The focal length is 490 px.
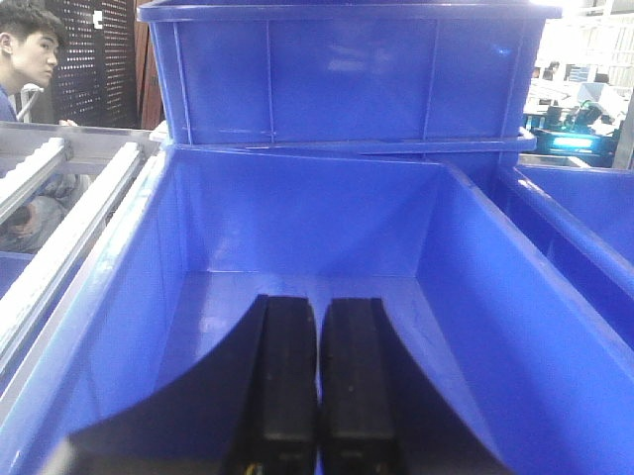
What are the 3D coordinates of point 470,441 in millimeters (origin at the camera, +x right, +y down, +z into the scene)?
(23, 32, 71)

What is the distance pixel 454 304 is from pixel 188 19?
16.80 inches

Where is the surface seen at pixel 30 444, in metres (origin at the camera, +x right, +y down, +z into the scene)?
(-0.125, 0.103, 0.222)

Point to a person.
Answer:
[25,59]

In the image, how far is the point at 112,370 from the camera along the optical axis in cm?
33.7

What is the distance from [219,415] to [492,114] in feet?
2.030

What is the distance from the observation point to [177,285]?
0.586 metres

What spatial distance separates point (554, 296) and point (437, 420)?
34.5 cm

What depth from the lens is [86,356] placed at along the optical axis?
29.0cm

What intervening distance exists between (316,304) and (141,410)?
0.538 m

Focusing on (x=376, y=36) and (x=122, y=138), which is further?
(x=122, y=138)

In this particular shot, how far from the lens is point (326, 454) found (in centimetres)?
7.5

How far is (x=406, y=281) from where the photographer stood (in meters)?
0.663

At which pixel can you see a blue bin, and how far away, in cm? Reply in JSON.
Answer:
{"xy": [90, 328], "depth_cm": 29.6}

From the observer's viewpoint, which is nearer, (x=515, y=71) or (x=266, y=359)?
(x=266, y=359)

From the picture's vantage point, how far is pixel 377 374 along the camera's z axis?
0.284 feet

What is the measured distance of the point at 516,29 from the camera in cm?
56.9

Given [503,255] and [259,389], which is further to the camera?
[503,255]

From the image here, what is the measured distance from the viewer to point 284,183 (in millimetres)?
610
